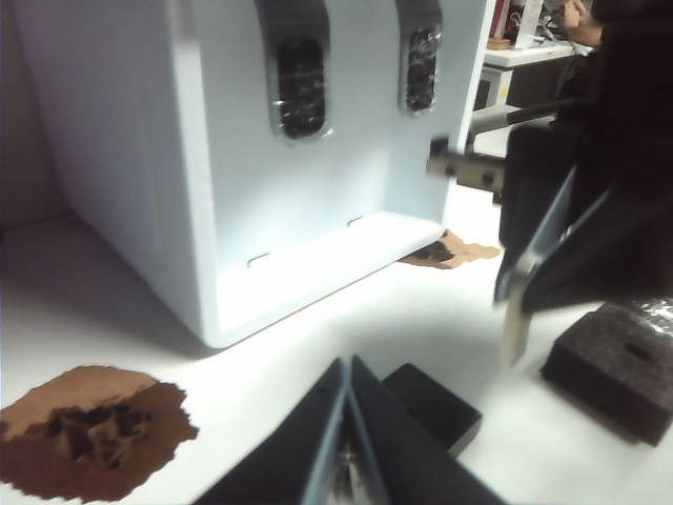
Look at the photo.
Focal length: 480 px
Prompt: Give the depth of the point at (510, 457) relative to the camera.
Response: I'd estimate 26.0 cm.

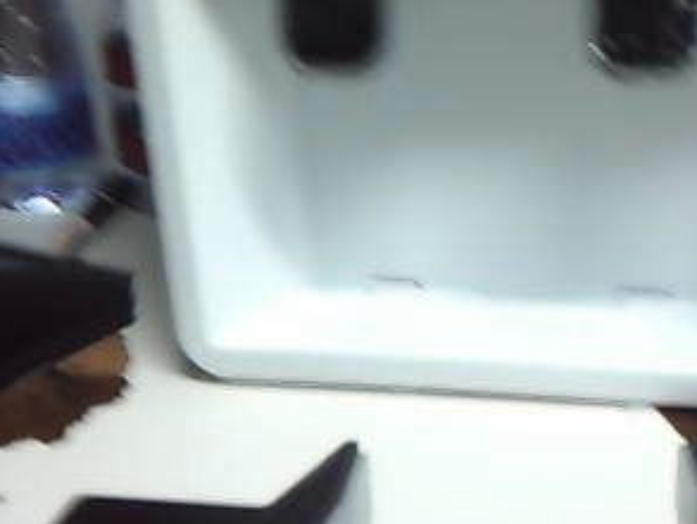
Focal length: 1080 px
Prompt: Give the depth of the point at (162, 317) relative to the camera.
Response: I'd estimate 51.0 cm.

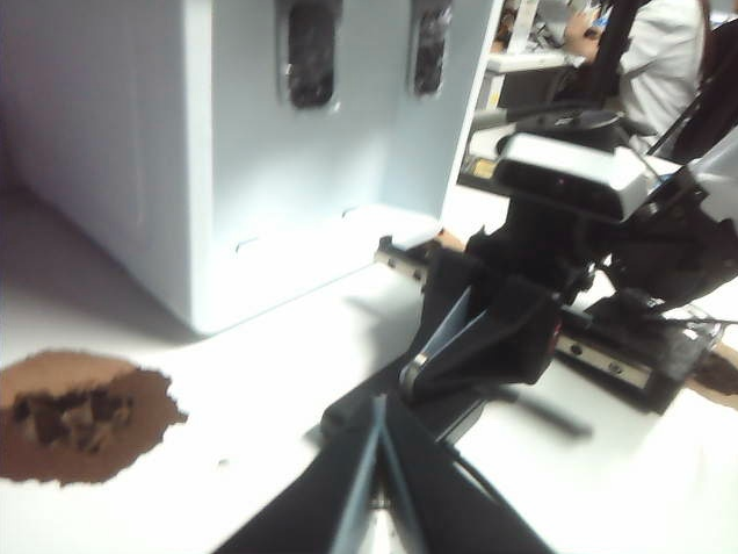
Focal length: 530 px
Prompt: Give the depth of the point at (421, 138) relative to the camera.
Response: I'd estimate 42.1 cm.

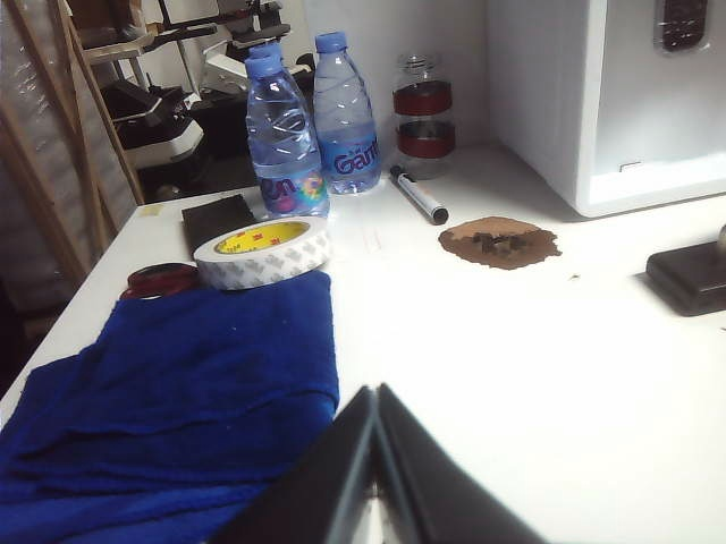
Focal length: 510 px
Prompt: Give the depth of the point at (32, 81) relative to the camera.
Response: I'd estimate 167.8 cm.

